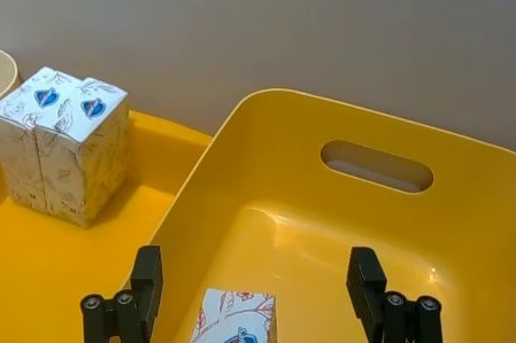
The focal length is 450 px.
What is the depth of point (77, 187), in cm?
31.9
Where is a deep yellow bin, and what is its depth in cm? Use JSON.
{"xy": [502, 241], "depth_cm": 30.1}
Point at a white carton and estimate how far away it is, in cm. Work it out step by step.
Pixel: (232, 326)
Edges: (195, 325), (274, 327)
Span in the image = sqrt((274 - 195)^2 + (327 - 325)^2) = 79 px
Real span: about 3.7 cm
Distance from the camera = focal length * real span / span in the image = 450 * 3.7 / 79 = 21.1 cm
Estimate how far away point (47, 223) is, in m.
0.357
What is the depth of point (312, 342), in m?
0.314
